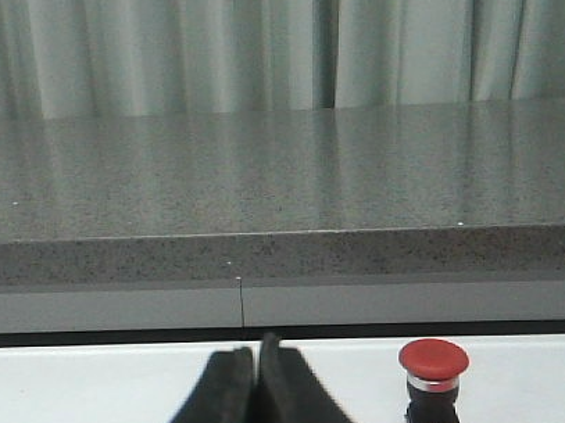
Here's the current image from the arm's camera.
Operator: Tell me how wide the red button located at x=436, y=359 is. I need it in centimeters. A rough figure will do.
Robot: 4 centimeters
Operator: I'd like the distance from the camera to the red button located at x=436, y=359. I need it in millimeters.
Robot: 387 millimeters
